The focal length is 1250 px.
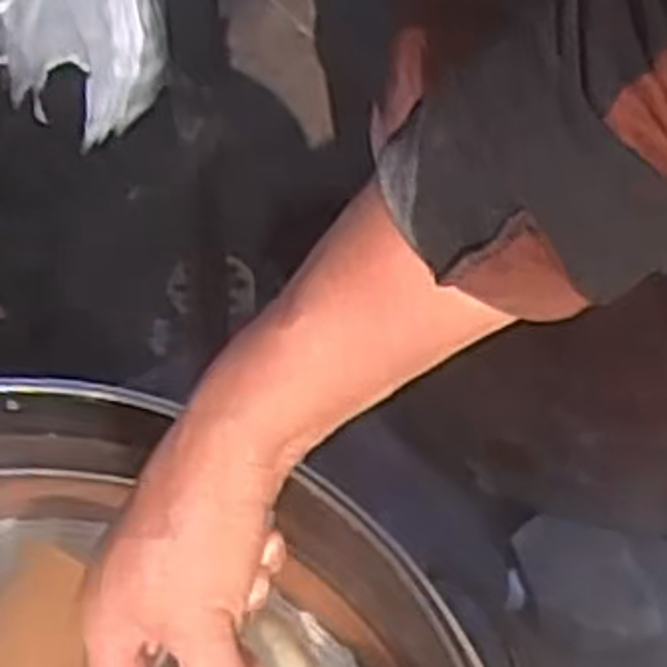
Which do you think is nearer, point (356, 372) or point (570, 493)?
point (356, 372)

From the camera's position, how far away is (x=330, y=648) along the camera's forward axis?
0.72m

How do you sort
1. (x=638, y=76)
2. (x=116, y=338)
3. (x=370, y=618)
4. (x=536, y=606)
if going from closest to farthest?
(x=638, y=76) → (x=370, y=618) → (x=536, y=606) → (x=116, y=338)

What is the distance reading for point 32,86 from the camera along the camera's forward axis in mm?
749

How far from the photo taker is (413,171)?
0.42 metres

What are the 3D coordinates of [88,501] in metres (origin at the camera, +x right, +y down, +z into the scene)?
(-0.149, 0.102, 0.759)

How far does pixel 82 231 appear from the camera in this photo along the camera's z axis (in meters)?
1.69

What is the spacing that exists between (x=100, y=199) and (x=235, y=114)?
0.725 ft

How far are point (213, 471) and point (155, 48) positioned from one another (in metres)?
0.33

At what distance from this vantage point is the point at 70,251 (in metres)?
1.69

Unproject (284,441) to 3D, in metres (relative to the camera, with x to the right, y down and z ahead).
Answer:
(-0.018, 0.040, 0.467)

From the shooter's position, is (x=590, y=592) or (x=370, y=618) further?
(x=590, y=592)

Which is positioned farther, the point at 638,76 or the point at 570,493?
the point at 570,493

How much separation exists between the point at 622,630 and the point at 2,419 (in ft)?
2.62

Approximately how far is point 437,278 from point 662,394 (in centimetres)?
81.1

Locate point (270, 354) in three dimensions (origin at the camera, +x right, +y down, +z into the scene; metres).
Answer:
(-0.023, 0.007, 0.451)

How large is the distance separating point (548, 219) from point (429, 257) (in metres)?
0.04

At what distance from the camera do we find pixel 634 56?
0.38m

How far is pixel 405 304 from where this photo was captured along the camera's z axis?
1.428 ft

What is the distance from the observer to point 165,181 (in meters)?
1.71

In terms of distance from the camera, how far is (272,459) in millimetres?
470

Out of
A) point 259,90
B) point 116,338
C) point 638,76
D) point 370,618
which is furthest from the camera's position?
point 259,90

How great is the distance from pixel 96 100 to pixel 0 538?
0.27 metres
